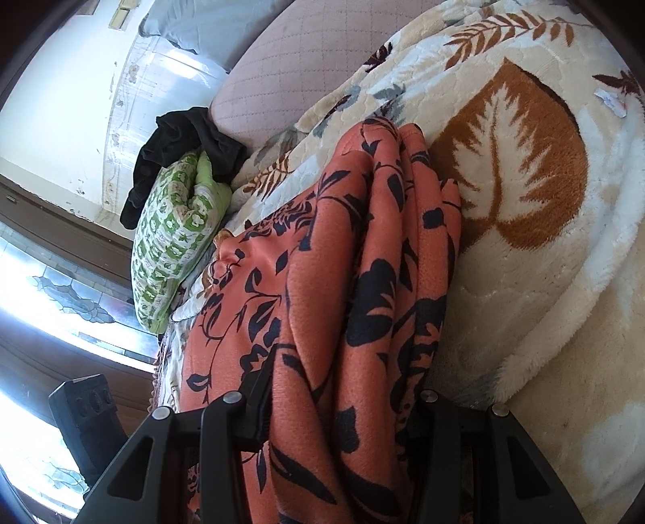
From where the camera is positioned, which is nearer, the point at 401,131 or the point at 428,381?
the point at 428,381

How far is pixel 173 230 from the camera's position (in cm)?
38.8

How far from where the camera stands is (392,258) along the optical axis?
0.274 ft

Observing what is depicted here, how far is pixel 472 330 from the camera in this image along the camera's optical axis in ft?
0.297

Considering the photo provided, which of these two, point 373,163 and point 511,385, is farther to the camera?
point 373,163

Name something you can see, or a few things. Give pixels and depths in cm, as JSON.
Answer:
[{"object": "garment", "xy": [343, 282], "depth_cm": 8.2}]

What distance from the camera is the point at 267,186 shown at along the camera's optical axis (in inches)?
13.90

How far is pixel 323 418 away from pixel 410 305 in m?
0.049

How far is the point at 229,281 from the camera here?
202 millimetres

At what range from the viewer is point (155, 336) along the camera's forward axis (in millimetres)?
965

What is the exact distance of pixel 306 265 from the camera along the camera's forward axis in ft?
0.269

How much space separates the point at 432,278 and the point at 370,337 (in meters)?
0.034

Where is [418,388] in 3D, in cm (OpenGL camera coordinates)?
(3.2, -3.7, -7.8)

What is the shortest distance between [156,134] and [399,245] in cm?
61.4

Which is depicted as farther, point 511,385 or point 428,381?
point 428,381

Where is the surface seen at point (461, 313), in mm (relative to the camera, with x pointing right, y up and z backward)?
(59, -13, -97)

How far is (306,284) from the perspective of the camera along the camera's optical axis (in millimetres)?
79

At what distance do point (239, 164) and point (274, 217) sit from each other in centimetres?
27.4
